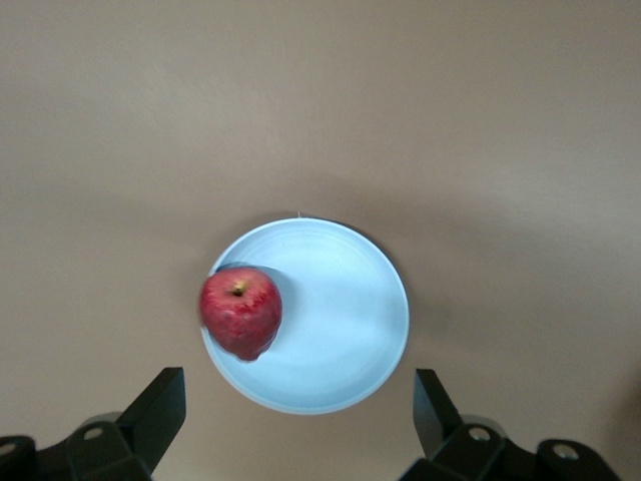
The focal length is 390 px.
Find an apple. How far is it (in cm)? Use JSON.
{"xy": [241, 314], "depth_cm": 32.8}
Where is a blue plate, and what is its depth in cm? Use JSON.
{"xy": [346, 331], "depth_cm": 39.3}
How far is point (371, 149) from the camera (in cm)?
36.3
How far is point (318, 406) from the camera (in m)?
0.396
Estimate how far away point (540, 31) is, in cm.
33.8
